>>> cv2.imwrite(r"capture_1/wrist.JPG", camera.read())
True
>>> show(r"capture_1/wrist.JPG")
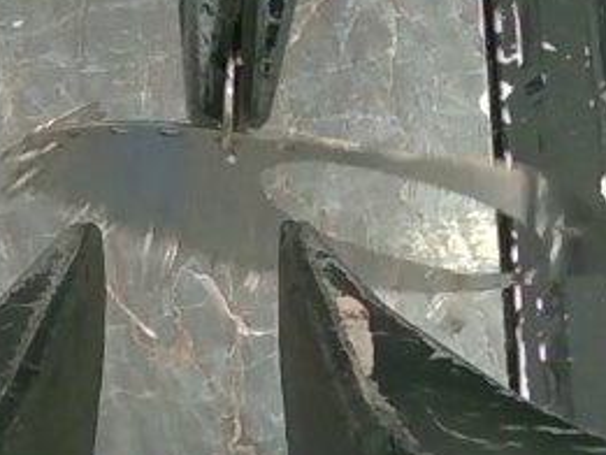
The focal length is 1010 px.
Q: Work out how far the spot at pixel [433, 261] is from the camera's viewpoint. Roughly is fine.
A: 44 cm.
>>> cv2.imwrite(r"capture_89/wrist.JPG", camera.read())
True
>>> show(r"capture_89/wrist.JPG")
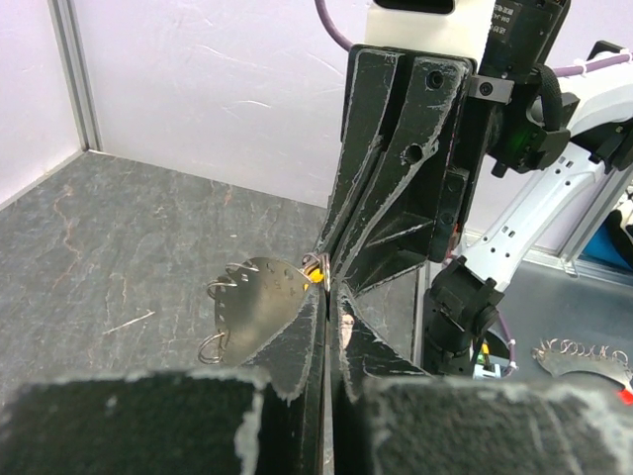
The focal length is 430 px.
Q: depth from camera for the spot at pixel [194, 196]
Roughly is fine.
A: 83 cm.
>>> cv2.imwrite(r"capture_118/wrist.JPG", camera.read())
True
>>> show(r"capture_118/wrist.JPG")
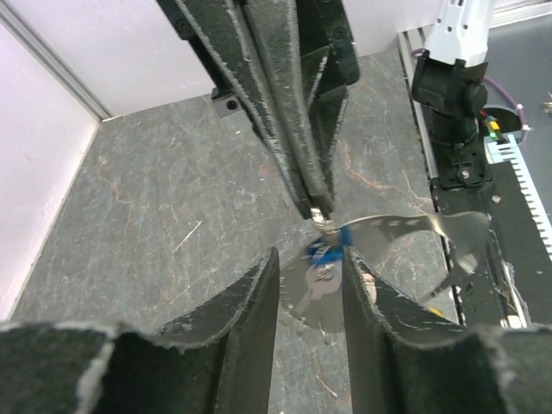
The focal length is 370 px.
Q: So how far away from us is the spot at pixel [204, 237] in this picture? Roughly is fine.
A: 61 cm.
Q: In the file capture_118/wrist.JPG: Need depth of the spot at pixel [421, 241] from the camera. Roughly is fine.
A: 48 cm.
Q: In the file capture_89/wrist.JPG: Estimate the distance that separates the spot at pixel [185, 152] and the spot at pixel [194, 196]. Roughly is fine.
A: 13 cm.
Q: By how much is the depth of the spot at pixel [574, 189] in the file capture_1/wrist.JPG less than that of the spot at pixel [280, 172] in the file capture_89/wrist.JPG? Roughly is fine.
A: 44 cm.
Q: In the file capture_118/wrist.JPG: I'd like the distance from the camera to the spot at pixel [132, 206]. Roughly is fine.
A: 72 cm.
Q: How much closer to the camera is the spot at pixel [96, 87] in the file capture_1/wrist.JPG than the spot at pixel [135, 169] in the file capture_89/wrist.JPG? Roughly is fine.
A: 40 cm.
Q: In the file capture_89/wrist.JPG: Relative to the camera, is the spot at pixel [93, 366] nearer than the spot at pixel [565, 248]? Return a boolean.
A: True
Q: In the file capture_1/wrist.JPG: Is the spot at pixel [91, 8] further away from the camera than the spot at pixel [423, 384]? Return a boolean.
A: True
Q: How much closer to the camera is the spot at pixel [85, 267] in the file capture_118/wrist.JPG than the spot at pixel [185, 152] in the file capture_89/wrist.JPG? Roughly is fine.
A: 23 cm.
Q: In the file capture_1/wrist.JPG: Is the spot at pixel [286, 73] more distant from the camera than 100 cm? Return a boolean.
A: False
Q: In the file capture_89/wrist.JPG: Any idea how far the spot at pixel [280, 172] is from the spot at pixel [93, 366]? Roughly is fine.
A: 50 cm.
